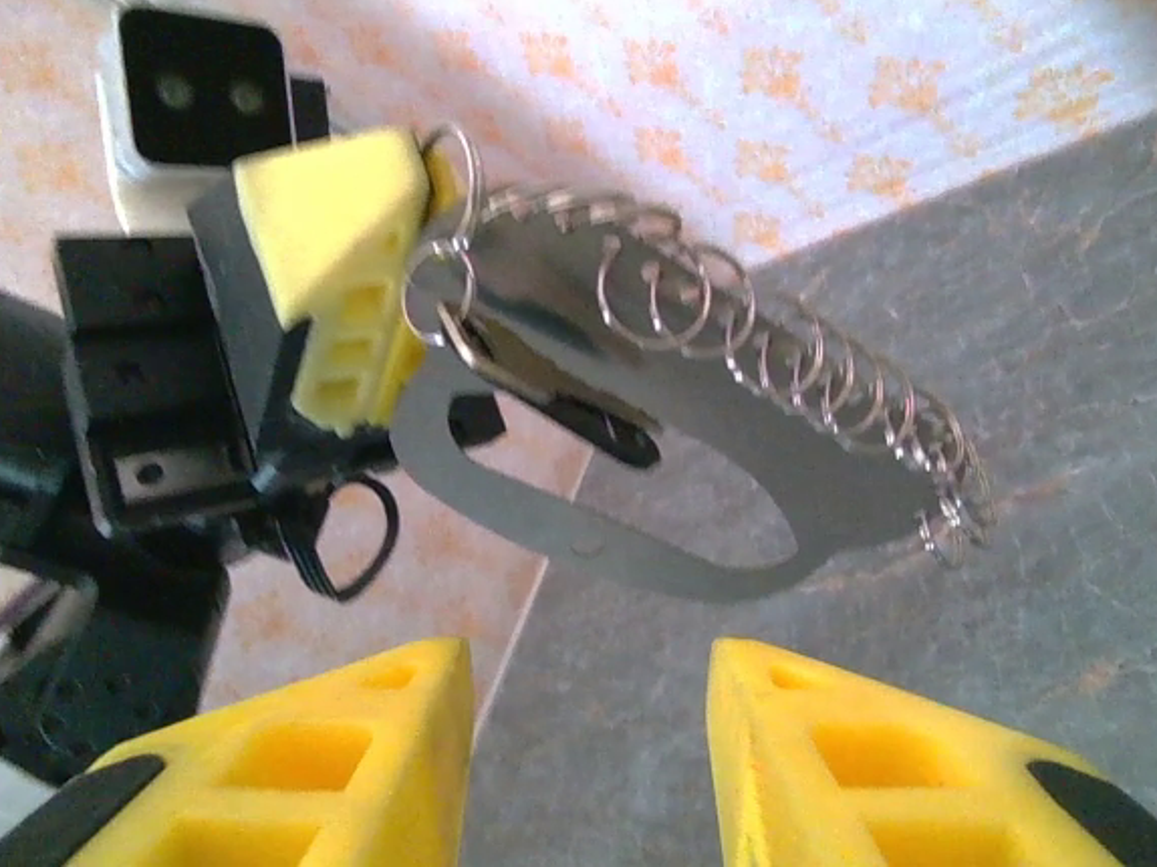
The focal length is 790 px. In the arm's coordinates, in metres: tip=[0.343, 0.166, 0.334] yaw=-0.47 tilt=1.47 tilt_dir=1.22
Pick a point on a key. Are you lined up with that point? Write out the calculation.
Key: pixel (575, 408)
Spot straight below the gripper: below the image
Gap right in the image ≈ -0.013 m
Gap up in the image ≈ 0.070 m
Image right, in the arm's axes = (cos(yaw), sin(yaw)) = (cos(-0.47), sin(-0.47)) = (0.892, -0.453)
Image up, in the arm's axes = (-sin(yaw), cos(yaw)) = (0.453, 0.892)
Move = gap right × image right + gap up × image up = -0.013 × (0.892, -0.453) + 0.070 × (0.453, 0.892) = (0.020, 0.068) m
Target = tip + move = (0.343, 0.166) + (0.020, 0.068) = (0.363, 0.234) m
Length of the move = √(0.020² + 0.068²) = 0.071 m
Lined up (within 0.02 m)? 0.071 ≥ 0.02, so no
